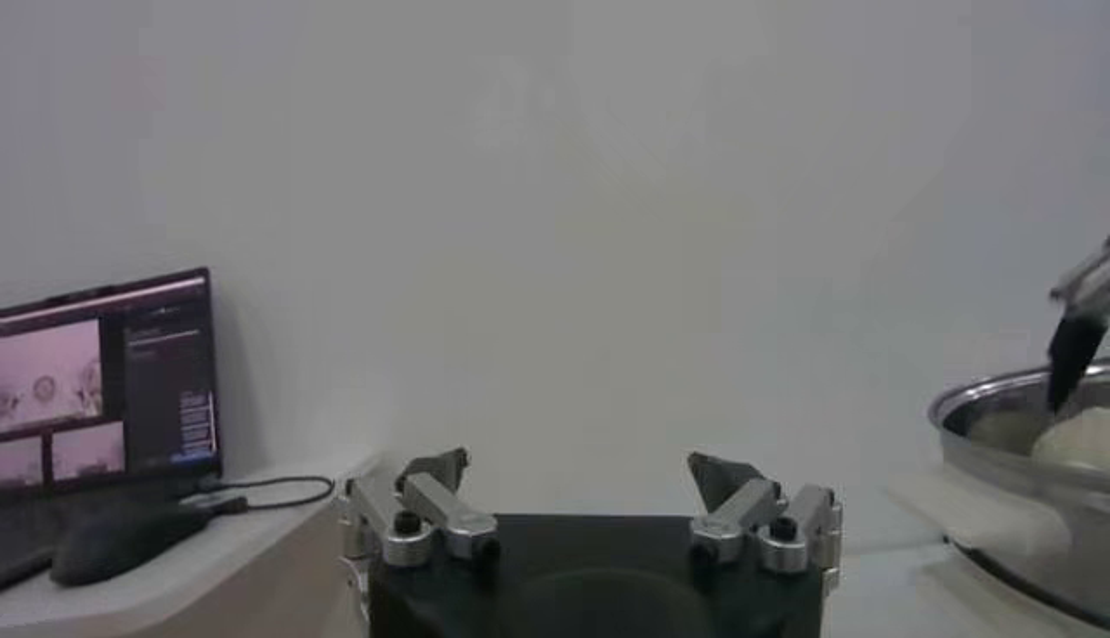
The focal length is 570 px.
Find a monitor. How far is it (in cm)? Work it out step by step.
Location: (110, 420)
Endpoints: (92, 290), (117, 482)
Size in the image = sqrt((117 - 92)**2 + (482 - 290)**2) = 194 px
Actual size ~ 23.6 cm
Distance = focal length * actual size / size in the image = 570 * 23.6 / 194 = 69.3 cm
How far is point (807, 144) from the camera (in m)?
0.61
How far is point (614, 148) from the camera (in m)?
0.64
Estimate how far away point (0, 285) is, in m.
0.72
